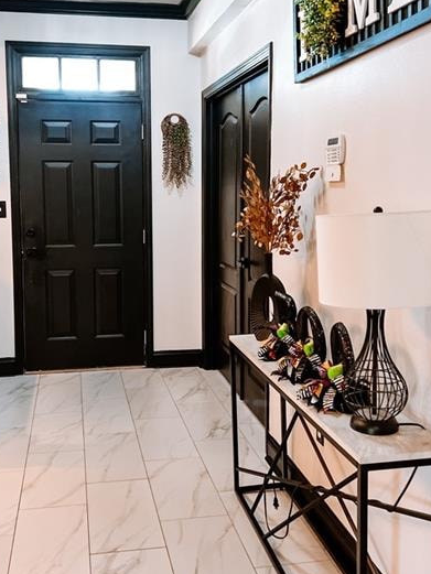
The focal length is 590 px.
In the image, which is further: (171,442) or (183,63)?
(183,63)

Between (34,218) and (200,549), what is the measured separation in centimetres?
265

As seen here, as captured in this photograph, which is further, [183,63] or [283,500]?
[183,63]

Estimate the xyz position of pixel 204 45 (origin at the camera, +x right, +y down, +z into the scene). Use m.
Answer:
(-0.07, -1.67, 3.96)

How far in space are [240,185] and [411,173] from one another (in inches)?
77.1

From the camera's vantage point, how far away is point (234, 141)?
3.69 m

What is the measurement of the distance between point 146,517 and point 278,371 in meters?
0.89

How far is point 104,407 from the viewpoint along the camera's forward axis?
3721mm

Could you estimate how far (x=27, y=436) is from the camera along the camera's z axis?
10.7 ft

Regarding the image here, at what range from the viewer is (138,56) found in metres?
4.19

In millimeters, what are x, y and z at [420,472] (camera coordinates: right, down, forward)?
(580, 522, 1782)

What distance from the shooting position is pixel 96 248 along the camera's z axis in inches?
169

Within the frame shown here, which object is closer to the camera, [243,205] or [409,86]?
[409,86]

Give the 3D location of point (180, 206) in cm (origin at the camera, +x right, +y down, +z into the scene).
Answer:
(-26, -60, 437)

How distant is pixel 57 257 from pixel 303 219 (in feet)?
7.51

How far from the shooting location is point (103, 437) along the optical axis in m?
3.27

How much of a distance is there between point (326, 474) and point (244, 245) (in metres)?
1.67

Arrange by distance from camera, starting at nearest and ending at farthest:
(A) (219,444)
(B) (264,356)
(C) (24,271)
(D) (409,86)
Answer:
(D) (409,86), (B) (264,356), (A) (219,444), (C) (24,271)

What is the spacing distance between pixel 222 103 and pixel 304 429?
235 cm

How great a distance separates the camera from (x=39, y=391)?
3975 mm

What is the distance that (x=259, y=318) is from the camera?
2.64 m

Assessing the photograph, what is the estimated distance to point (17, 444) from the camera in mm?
3166

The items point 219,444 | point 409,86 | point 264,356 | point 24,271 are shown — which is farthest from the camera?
point 24,271
